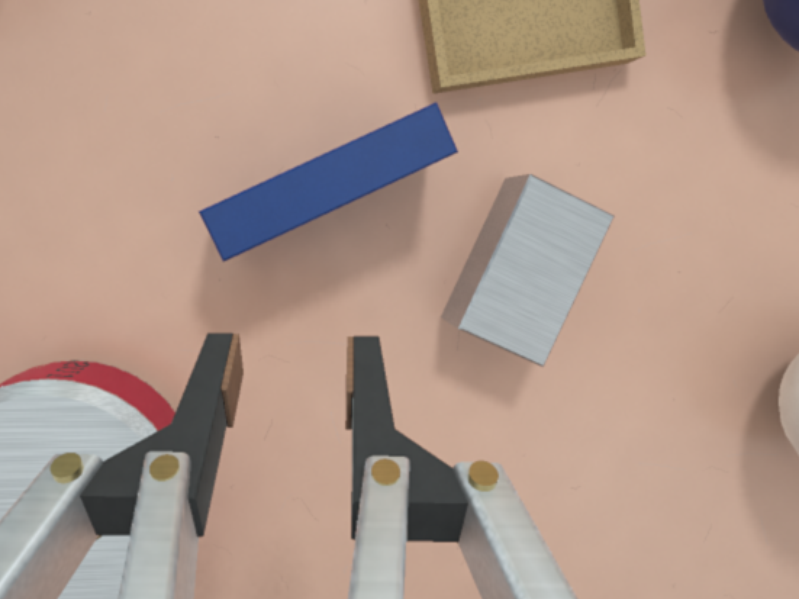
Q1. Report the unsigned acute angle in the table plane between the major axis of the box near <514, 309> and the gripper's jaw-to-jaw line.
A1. 66 degrees

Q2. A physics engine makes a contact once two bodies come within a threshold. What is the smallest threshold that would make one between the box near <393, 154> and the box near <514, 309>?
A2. 3.0 cm

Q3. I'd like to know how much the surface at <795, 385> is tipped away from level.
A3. 74 degrees

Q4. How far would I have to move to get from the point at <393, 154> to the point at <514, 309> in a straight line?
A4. 7.1 cm

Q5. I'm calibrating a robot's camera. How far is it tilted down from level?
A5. 77 degrees

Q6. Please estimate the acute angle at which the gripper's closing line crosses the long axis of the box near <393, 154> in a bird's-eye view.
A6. 26 degrees

